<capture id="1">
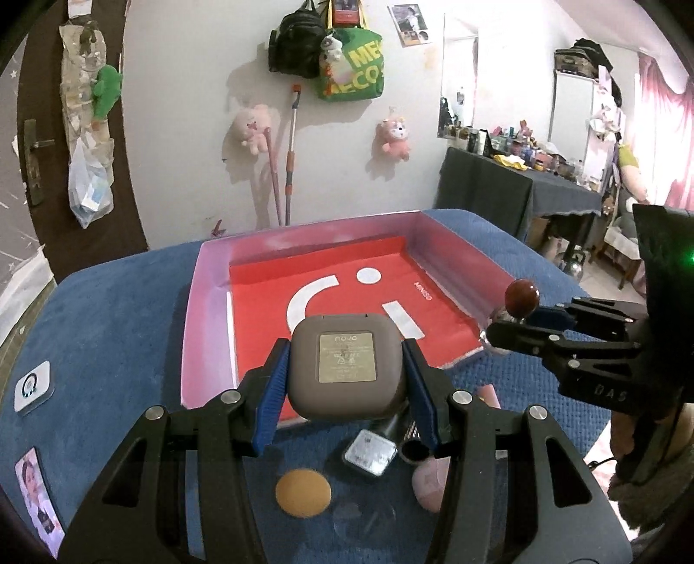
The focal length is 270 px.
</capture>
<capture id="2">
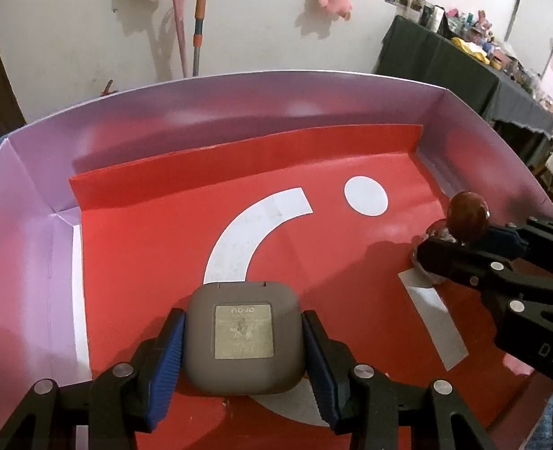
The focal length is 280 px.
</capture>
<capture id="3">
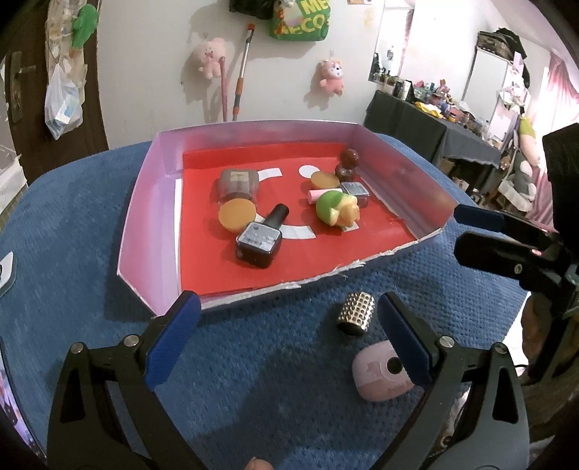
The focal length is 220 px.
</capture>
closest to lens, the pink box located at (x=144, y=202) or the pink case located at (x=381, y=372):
the pink case
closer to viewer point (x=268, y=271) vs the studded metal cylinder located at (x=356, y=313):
the studded metal cylinder located at (x=356, y=313)
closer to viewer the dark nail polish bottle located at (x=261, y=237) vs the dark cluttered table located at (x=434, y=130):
the dark nail polish bottle
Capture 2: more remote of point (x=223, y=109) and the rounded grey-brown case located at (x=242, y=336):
point (x=223, y=109)
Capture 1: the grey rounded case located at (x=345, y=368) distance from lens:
0.099m
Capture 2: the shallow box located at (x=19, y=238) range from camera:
0.096m
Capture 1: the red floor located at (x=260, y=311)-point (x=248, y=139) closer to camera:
the red floor located at (x=260, y=311)
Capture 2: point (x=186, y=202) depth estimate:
0.156m
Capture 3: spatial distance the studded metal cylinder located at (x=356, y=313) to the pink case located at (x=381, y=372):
0.049m
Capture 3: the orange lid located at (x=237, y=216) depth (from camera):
0.212m
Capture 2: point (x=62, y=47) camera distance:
0.695m
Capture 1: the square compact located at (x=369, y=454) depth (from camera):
0.157m
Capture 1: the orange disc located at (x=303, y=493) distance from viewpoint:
0.132m
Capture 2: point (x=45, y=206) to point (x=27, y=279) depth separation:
0.031m
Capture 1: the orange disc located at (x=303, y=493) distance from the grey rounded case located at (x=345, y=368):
0.115m
